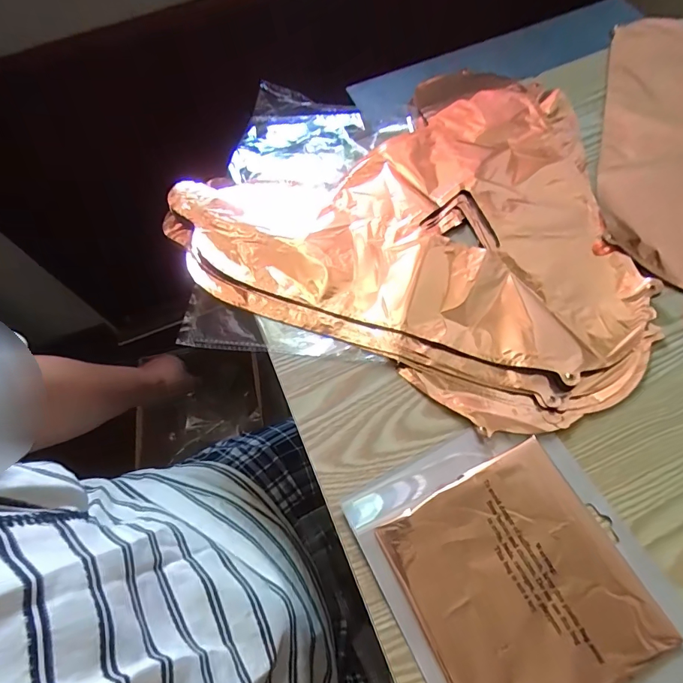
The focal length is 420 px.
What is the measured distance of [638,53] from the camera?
1.669 feet

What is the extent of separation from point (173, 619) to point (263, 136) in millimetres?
469

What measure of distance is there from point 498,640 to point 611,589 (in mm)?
78

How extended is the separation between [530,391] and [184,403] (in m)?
0.738

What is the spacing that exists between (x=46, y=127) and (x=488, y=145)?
2.077 ft

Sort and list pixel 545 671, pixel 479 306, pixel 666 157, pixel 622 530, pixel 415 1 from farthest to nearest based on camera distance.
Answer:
pixel 415 1 → pixel 666 157 → pixel 479 306 → pixel 622 530 → pixel 545 671

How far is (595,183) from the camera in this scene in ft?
1.375

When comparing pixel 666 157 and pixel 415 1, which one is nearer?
pixel 666 157

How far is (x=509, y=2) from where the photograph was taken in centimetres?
86.3

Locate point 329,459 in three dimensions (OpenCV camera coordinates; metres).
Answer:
(-0.009, 0.089, 0.316)

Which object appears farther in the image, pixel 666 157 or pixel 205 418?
pixel 205 418

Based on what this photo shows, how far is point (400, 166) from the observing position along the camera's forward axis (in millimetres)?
422

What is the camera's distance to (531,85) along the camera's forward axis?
1.635ft

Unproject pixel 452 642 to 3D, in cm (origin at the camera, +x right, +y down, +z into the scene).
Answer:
(6.9, 18.6, 26.0)

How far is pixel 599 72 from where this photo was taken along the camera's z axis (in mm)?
492

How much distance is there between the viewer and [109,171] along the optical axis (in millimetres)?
768

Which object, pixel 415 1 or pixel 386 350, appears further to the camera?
pixel 415 1

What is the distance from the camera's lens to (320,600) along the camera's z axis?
0.418 m

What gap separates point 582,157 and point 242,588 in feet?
1.685

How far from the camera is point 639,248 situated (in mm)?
380

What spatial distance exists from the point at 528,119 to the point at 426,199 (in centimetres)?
16.9

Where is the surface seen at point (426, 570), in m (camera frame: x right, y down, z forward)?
(0.055, 0.149, 0.274)

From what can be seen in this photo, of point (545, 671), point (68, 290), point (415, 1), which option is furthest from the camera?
point (68, 290)
